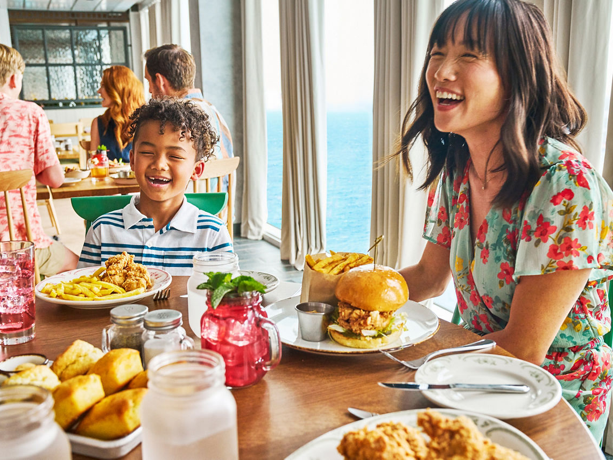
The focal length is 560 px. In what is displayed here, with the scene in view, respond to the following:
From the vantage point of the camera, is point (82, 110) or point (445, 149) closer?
point (445, 149)

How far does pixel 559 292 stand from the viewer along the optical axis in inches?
45.3

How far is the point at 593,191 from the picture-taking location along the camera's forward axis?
1.16m

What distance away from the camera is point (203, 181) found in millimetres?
4117

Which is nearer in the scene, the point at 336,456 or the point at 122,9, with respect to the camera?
the point at 336,456

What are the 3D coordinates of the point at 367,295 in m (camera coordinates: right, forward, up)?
(0.11, 1.00, -0.12)

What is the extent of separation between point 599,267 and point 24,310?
1.12 m

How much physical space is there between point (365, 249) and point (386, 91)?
224 centimetres

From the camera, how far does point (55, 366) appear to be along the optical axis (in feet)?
2.57

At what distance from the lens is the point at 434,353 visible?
37.3 inches

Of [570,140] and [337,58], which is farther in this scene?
[337,58]

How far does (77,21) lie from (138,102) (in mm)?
8465

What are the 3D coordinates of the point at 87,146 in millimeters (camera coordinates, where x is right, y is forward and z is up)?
(-2276, 5853, 869)

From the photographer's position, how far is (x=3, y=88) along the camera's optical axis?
9.53 ft

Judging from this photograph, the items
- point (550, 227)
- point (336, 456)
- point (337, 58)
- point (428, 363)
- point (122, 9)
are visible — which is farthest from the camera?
point (122, 9)

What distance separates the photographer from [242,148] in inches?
225

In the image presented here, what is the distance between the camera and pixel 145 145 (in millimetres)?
1779

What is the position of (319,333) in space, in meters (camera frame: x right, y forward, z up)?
(0.02, 1.01, -0.18)

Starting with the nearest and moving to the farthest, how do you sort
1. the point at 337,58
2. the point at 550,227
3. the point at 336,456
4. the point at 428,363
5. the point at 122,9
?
1. the point at 336,456
2. the point at 428,363
3. the point at 550,227
4. the point at 337,58
5. the point at 122,9

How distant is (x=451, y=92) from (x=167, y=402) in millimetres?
1012

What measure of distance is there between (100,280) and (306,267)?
498 mm

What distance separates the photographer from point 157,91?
3627mm

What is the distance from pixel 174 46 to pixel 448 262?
8.90ft
